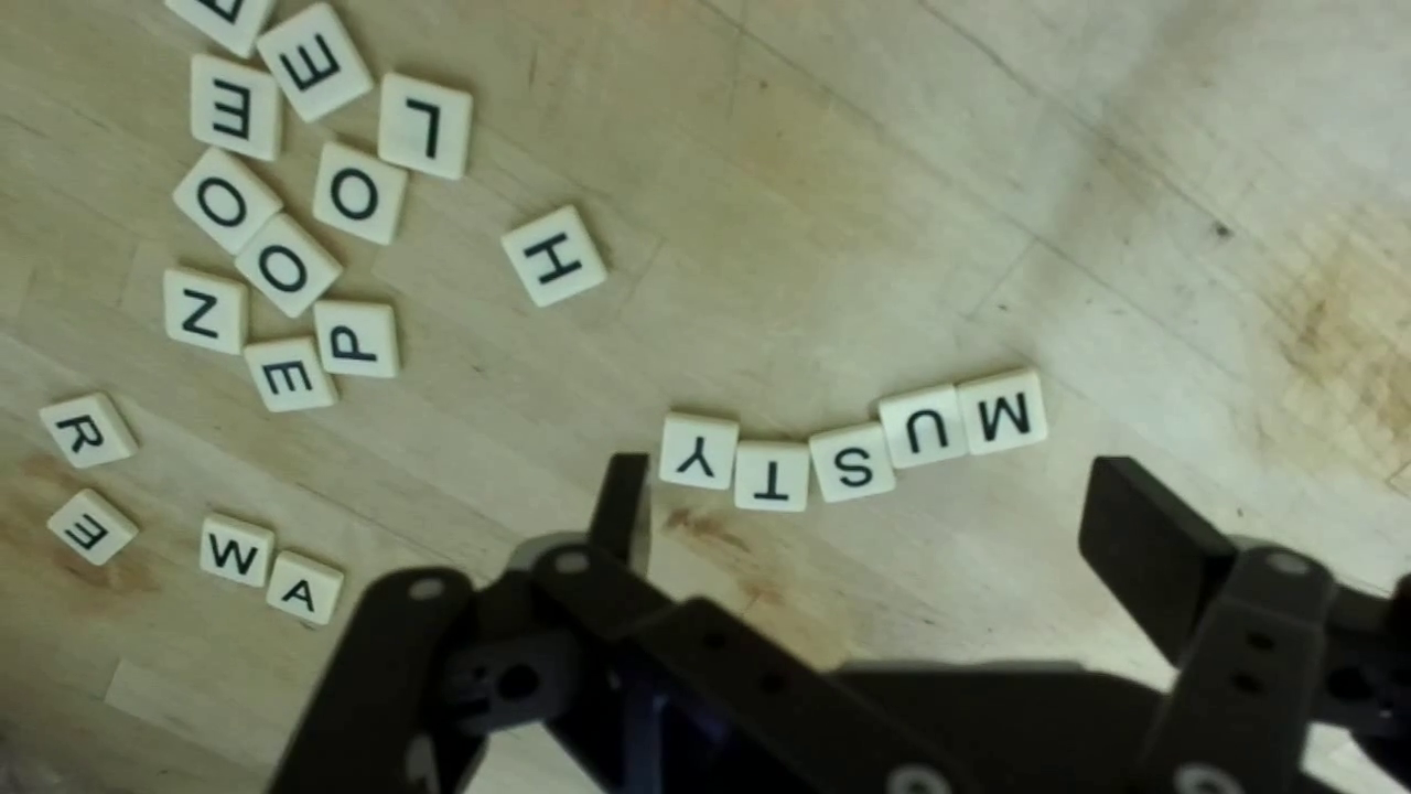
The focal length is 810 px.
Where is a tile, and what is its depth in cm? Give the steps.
Position in the image: (551, 251)
Edge pixels: (535, 220), (572, 294)
Size in the image = √((572 - 535)² + (294 - 220)²) = 83 px
Physical size ≈ 1.9 cm
Depth = focal length × physical size / size in the image = 810 × 1.9 / 83 = 18.5 cm
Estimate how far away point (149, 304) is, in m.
0.205
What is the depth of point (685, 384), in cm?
20.2
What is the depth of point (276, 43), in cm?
17.2
